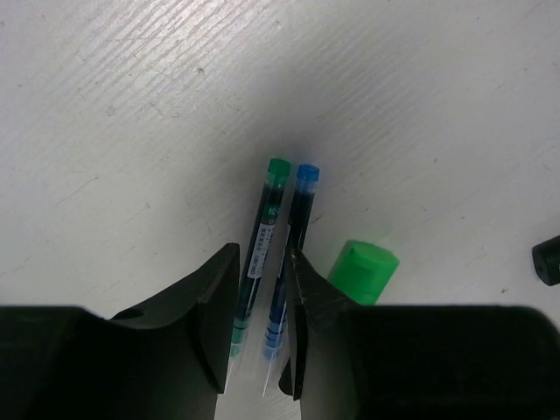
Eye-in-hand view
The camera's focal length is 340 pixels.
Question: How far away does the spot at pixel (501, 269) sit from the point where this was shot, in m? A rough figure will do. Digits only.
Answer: 0.19

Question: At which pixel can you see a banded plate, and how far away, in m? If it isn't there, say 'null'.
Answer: null

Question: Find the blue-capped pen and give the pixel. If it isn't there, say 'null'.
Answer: (297, 229)

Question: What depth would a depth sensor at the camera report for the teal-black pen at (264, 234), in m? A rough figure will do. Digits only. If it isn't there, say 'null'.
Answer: 0.16

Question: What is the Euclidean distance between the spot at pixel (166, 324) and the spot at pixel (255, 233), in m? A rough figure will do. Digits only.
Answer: 0.10

